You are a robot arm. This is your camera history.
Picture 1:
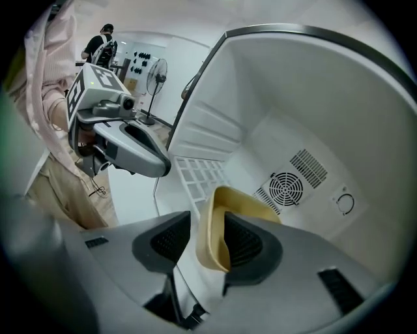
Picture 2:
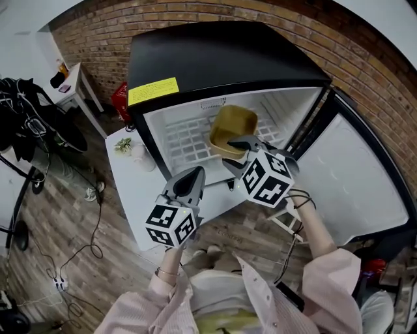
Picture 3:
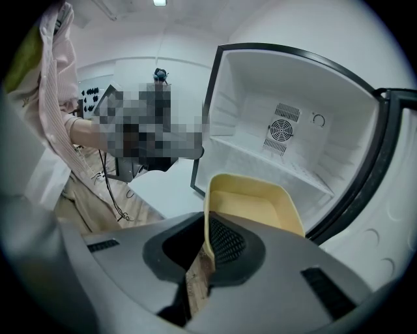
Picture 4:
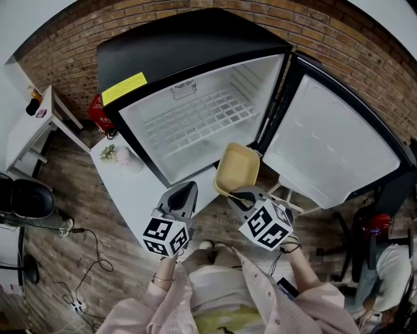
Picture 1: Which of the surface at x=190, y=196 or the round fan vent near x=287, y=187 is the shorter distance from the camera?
surface at x=190, y=196
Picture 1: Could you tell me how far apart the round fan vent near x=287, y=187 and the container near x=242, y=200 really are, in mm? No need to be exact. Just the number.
133
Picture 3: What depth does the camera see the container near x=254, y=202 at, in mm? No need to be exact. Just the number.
160
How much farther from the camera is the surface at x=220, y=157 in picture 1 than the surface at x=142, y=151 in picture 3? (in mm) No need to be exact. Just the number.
158
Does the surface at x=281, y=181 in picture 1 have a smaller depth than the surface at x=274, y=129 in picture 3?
Yes
